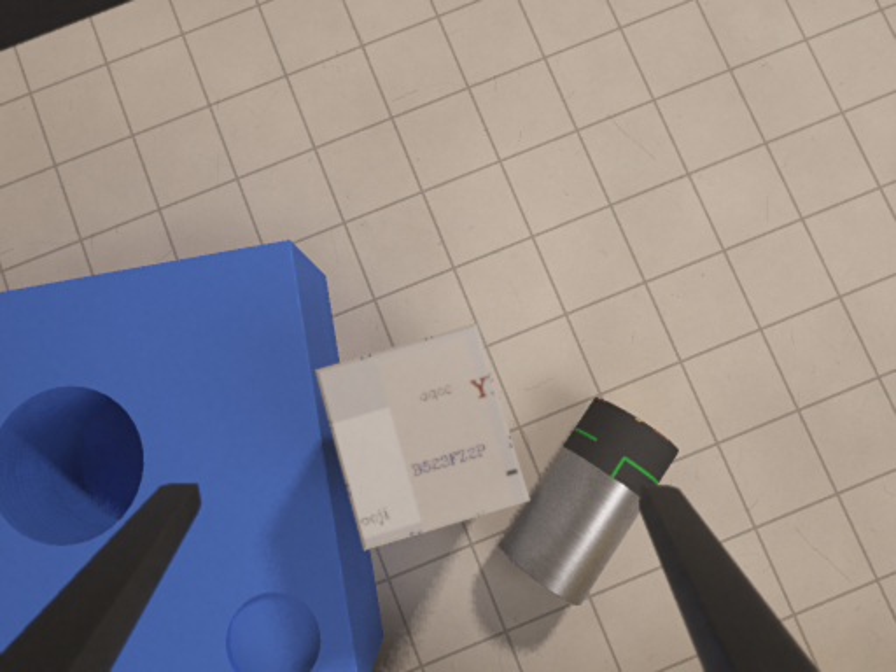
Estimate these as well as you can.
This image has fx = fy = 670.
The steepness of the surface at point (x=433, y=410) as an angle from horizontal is 0°.
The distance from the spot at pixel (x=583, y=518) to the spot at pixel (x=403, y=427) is 0.095 metres.
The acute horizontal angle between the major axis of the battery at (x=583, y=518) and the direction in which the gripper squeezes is 56°.
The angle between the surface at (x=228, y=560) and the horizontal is 0°.
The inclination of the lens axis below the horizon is 83°.
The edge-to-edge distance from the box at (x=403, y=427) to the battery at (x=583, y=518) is 0.013 metres.
